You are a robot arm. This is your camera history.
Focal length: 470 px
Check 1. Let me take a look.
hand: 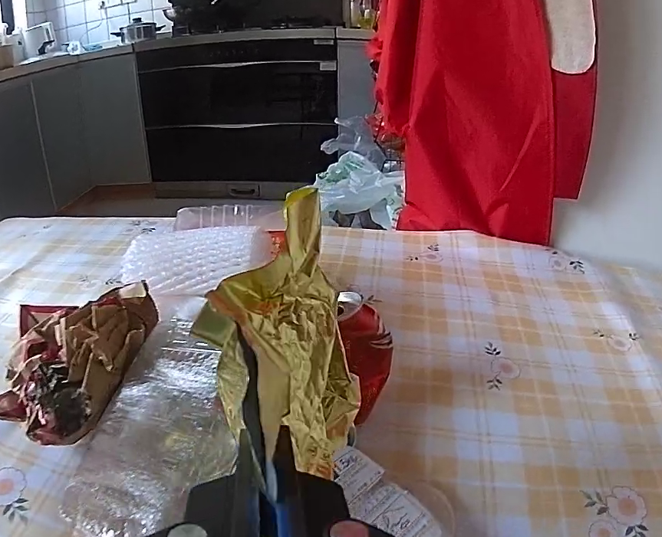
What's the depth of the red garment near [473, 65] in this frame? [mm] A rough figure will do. roughly 542 millimetres
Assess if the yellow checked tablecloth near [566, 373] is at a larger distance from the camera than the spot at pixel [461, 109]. no
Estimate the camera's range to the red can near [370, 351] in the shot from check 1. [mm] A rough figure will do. roughly 342 millimetres
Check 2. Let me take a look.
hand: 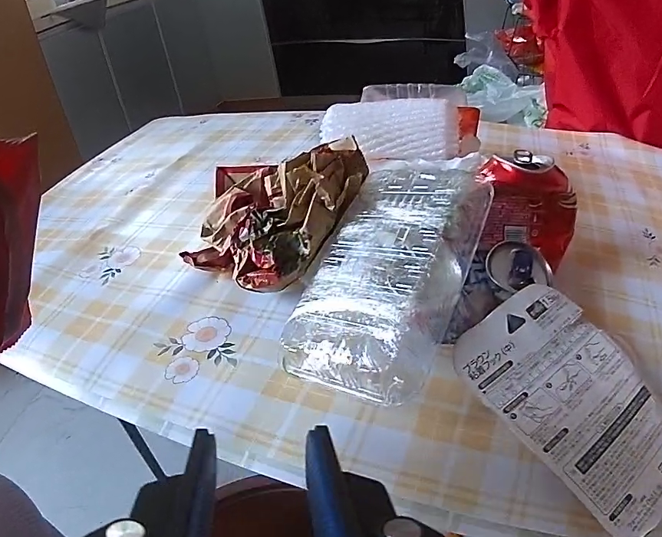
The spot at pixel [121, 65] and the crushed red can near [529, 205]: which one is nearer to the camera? the crushed red can near [529, 205]
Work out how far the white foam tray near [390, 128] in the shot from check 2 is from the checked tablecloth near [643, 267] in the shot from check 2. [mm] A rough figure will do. roughly 271 millimetres
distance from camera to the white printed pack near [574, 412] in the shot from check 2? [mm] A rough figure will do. roughly 241 millimetres
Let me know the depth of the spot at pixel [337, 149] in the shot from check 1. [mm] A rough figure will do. roughly 1547 millimetres
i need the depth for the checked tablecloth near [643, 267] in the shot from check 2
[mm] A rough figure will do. roughly 378 millimetres
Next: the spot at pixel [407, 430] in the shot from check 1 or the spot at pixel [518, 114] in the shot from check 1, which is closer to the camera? the spot at pixel [407, 430] in the shot from check 1
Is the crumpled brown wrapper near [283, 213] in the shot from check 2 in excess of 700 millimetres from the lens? no
